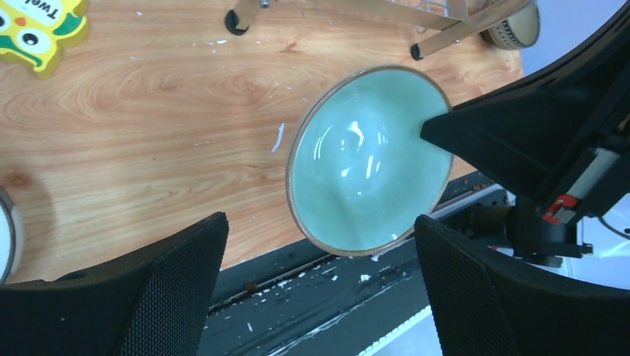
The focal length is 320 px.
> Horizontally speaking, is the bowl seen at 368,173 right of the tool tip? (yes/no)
yes
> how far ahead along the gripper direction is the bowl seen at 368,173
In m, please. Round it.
0.07
